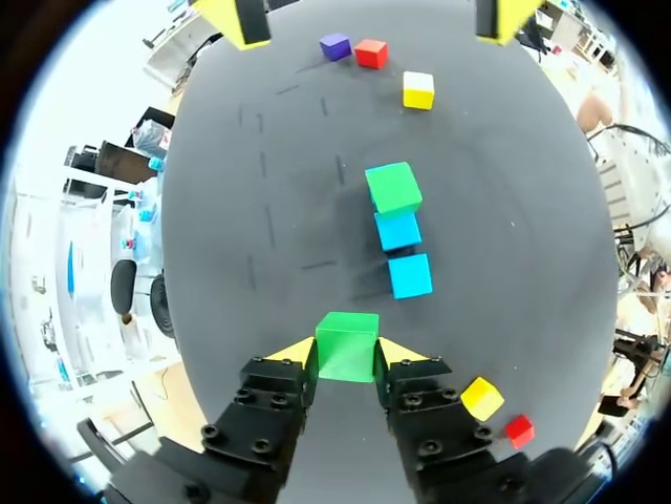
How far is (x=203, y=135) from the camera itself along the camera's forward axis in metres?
0.251

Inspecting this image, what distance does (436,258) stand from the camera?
7.31 inches

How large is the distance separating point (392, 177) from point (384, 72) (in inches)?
7.32

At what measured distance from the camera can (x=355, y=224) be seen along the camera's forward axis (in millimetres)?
201

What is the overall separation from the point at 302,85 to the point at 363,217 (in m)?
0.201

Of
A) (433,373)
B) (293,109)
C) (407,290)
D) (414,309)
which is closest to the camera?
(433,373)

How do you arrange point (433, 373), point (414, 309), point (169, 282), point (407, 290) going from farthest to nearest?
point (169, 282) > point (414, 309) > point (407, 290) > point (433, 373)

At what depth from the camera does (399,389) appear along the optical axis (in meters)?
0.063

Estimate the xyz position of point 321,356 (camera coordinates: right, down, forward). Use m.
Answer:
(-0.013, 0.052, 0.106)

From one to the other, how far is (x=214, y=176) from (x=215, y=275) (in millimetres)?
129

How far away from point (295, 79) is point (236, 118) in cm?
9.8

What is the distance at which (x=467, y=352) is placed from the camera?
176 mm

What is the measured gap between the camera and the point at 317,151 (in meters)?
0.212

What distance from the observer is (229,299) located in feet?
0.744

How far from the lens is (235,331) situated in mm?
224

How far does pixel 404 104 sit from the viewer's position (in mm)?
190

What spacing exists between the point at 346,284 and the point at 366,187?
9.2cm

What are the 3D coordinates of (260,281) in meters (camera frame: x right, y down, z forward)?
(-0.090, 0.027, 0.219)

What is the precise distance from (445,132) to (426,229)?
108mm

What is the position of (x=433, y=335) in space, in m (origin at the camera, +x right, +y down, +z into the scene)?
(0.081, 0.073, 0.184)

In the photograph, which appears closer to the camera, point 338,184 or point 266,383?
point 266,383

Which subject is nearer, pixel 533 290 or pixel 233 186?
pixel 533 290

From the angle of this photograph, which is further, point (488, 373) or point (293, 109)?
point (293, 109)
